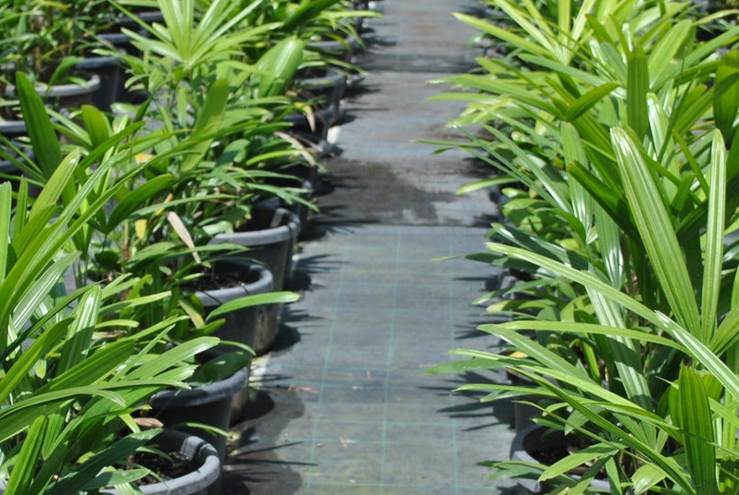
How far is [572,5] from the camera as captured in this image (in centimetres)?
480

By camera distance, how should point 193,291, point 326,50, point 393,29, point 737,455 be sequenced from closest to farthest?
point 737,455
point 193,291
point 326,50
point 393,29

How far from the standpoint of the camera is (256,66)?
4222 mm

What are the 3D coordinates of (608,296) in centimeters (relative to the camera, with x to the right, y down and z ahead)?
(27, 6, 200)

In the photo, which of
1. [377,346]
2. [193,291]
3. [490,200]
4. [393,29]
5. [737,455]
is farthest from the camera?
[393,29]

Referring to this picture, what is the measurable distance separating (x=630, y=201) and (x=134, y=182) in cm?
146

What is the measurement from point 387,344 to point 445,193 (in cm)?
167

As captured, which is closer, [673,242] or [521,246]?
[673,242]

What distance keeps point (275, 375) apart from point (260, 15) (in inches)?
42.2

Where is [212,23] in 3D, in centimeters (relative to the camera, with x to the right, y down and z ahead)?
(-38, -55, 432)

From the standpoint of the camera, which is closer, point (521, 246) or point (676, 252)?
point (676, 252)

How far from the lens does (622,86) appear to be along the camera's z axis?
3.40m

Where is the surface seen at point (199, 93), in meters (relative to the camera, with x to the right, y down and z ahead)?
(-0.40, -0.37, 4.20)

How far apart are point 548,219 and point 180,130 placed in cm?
80

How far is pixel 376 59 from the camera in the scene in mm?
8800

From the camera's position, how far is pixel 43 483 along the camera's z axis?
2.18 m

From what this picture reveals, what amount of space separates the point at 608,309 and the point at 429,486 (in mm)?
1514

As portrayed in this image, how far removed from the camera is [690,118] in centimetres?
292

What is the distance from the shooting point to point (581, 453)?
2.48 meters

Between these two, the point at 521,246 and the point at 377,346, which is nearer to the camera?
the point at 521,246

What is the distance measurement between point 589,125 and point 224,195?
1.46 meters

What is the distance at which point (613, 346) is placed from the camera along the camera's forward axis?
250 cm

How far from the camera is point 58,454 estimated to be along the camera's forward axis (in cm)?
221
